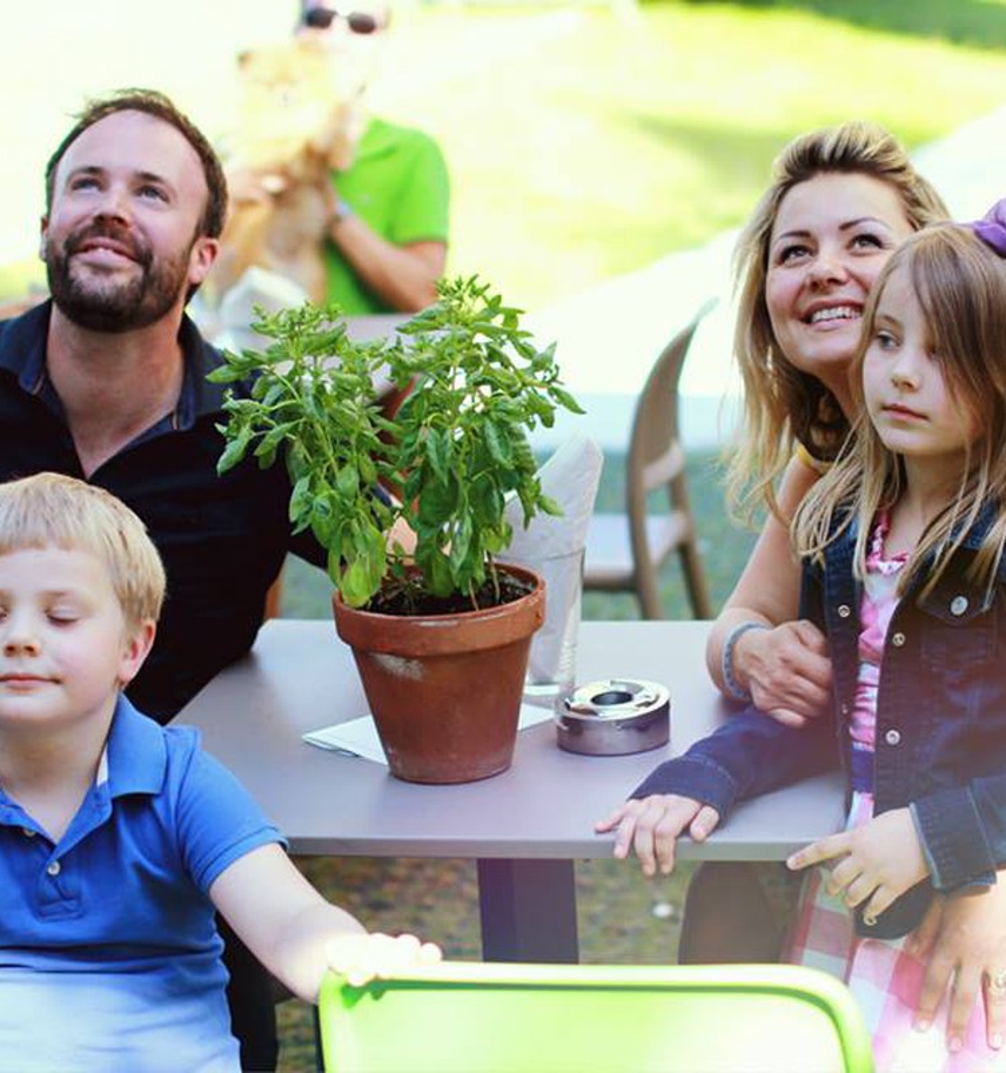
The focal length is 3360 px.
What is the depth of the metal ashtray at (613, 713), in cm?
379.1
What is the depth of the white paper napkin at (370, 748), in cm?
387.7
